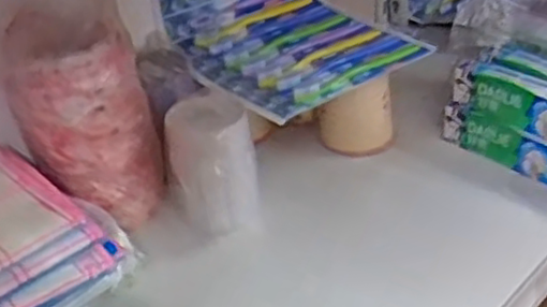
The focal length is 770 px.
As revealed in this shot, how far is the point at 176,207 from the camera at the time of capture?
0.767 meters

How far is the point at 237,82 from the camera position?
31.61 inches

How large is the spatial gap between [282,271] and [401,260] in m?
0.111

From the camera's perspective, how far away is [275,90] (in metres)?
0.776

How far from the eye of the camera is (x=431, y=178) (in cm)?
81.6

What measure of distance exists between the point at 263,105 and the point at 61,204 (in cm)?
21.5

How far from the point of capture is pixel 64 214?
2.187 ft

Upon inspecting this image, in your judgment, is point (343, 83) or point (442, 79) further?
point (442, 79)

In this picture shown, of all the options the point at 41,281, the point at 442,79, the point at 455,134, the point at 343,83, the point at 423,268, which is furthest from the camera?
the point at 442,79

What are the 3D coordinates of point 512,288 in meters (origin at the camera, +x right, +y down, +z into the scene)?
(0.207, 0.117, 0.668)

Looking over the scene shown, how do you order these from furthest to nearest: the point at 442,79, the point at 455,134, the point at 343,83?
1. the point at 442,79
2. the point at 455,134
3. the point at 343,83

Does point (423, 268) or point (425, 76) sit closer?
point (423, 268)

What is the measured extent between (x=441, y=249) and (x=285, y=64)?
0.255 m

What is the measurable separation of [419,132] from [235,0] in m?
0.268

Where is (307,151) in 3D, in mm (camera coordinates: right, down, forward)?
(37, -2, 851)

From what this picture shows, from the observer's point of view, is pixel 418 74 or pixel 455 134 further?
pixel 418 74

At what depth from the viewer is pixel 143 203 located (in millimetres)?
773

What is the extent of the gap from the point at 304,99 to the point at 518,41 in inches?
10.74

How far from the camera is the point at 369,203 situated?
2.582 feet

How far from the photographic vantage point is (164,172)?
78.8cm

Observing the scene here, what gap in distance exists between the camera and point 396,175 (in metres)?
0.827

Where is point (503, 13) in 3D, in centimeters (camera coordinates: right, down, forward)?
(25.3, -15.4, 84.0)

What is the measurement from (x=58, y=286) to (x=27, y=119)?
0.529 feet
